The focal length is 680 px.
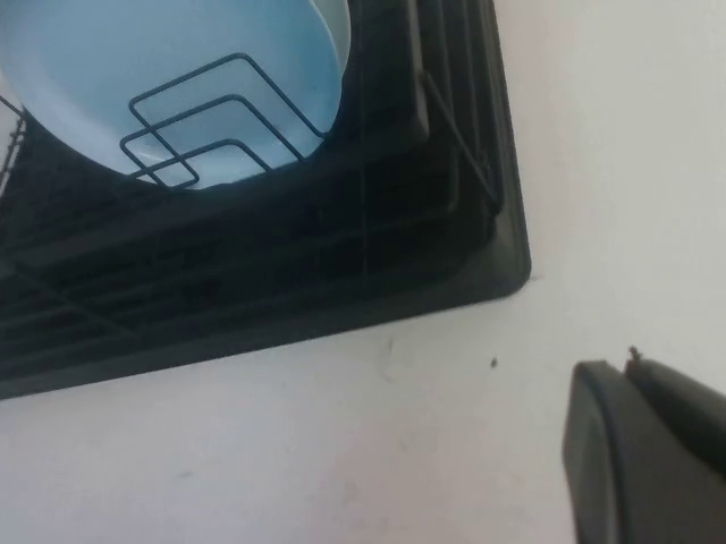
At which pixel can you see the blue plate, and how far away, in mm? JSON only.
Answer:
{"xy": [170, 68], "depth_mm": 395}

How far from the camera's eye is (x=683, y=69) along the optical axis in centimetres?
37.1

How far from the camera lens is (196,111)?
1.356 ft

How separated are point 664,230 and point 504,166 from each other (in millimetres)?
85

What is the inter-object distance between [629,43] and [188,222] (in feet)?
0.94

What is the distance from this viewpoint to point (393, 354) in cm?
37.0

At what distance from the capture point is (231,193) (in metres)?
0.44

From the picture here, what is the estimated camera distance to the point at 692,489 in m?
0.07

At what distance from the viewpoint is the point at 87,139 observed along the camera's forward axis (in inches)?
16.77

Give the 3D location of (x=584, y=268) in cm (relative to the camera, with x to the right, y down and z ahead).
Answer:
(11.5, -0.6, 34.3)

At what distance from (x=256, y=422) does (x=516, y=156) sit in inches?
8.36

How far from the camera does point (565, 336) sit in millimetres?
331

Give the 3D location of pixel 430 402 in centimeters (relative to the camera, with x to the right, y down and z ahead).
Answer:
(3.9, 6.2, 34.6)

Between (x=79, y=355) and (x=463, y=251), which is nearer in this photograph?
(x=463, y=251)

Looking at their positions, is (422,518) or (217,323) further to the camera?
(217,323)

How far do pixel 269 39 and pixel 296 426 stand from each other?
21.3 cm

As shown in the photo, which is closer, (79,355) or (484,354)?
(484,354)

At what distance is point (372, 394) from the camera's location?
0.36 meters
